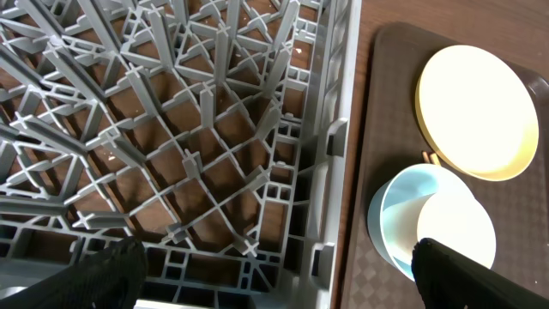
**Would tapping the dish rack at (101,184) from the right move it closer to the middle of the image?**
no

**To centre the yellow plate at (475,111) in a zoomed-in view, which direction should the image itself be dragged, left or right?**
left

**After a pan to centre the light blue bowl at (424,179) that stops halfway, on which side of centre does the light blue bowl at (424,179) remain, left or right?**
right

